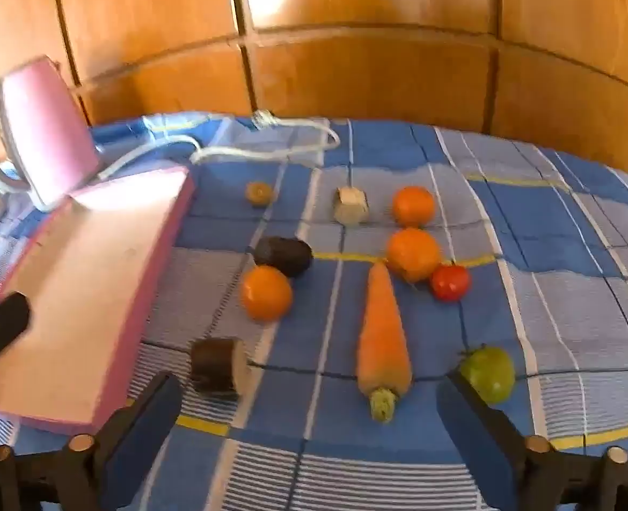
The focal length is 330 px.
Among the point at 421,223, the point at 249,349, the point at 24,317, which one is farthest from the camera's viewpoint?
the point at 421,223

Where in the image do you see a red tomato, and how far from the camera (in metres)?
[450, 281], 0.213 metres

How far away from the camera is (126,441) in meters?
0.063

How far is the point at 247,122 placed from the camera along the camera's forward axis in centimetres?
51.3

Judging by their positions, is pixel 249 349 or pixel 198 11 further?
pixel 198 11

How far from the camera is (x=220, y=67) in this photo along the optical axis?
470 mm

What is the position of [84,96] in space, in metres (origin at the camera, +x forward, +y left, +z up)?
(0.505, 0.472, 0.340)

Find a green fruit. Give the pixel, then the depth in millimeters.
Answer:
(489, 372), 149 millimeters

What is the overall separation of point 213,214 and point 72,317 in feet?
0.567

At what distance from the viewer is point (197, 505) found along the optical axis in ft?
0.408

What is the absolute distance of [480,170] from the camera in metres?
0.367

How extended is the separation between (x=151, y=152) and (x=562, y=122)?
70.4cm

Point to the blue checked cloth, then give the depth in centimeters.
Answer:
[583,289], 21.5 centimeters

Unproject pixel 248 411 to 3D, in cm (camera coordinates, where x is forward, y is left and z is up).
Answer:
(16.7, 3.6, -8.7)

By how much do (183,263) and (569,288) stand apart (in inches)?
13.19

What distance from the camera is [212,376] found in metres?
0.158

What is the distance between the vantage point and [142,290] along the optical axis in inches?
8.42

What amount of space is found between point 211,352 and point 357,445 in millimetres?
91

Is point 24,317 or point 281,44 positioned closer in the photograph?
point 24,317

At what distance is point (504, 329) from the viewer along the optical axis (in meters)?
0.192

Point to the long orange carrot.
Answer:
(383, 332)
